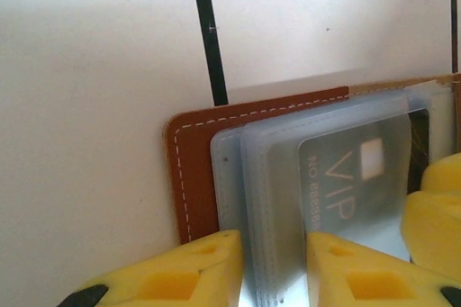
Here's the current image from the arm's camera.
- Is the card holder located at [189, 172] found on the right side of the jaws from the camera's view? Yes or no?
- No
